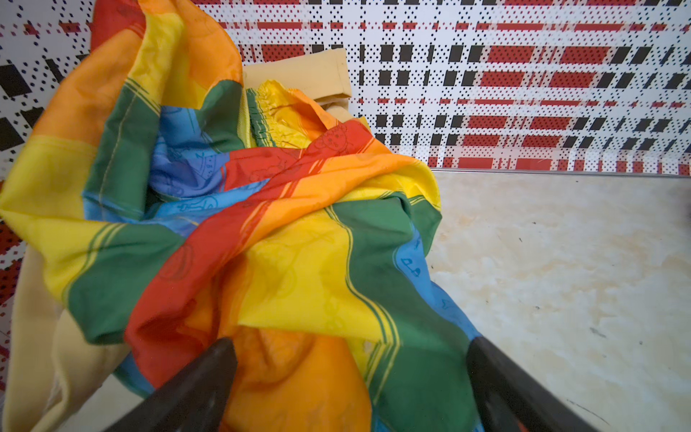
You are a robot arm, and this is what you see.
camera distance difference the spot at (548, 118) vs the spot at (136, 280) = 14.3 in
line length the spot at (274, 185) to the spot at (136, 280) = 2.9 in
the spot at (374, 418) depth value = 4.1 in
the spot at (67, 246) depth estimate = 3.2 in
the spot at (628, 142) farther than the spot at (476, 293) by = 8.5 in
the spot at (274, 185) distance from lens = 5.4 in
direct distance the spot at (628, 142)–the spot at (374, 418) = 26.2 in
